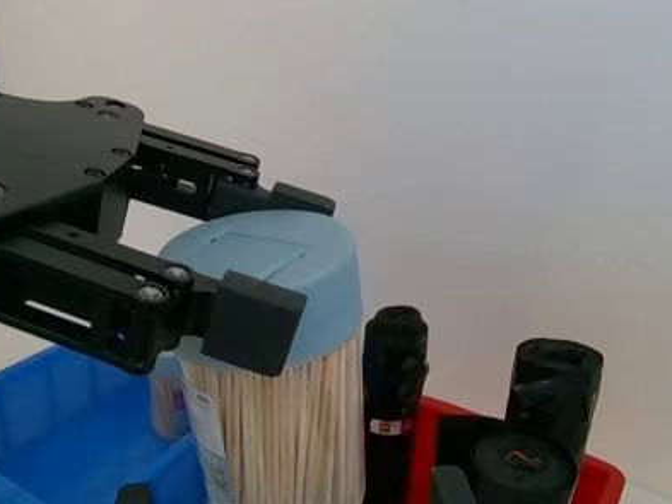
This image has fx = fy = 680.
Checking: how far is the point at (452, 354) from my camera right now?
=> 59.1 cm
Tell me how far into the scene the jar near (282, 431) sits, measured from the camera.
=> 15.9 cm
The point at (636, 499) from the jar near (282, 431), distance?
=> 45.6 cm
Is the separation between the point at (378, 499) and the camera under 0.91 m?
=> Yes
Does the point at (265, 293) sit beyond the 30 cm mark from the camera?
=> No
